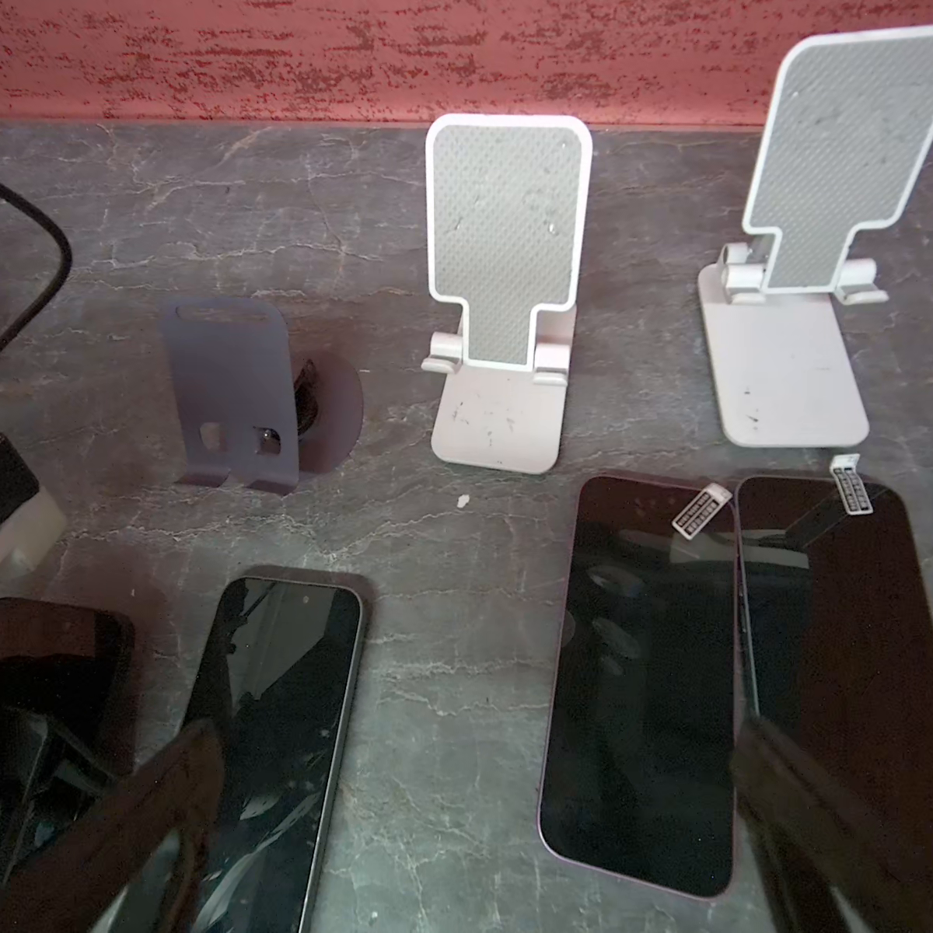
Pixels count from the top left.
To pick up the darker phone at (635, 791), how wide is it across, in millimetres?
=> Just about 70 mm.
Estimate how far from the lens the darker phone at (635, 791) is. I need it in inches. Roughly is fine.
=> Somewhere near 8 in.
